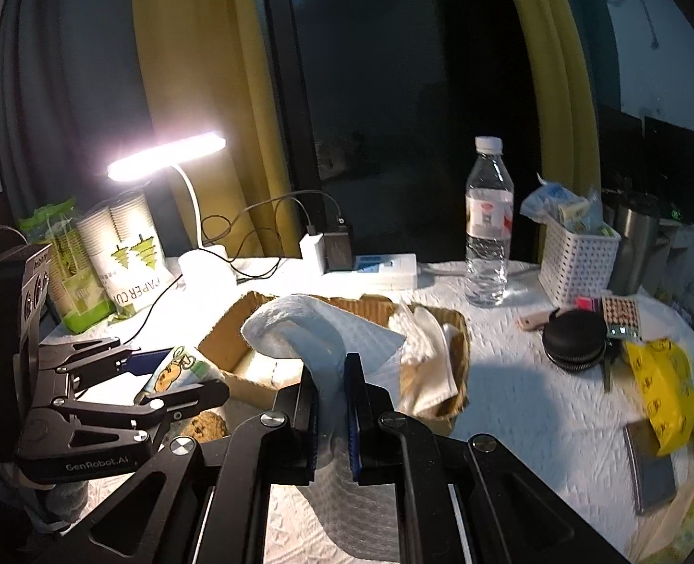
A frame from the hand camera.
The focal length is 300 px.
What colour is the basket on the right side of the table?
The basket is white.
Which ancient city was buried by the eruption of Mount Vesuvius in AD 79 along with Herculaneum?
Pompeii was buried along with Herculaneum.
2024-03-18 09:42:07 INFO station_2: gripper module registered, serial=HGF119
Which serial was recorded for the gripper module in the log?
HGF119
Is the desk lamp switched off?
No, it's on.
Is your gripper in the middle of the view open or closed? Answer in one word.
Closed
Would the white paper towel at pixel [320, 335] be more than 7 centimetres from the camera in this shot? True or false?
true
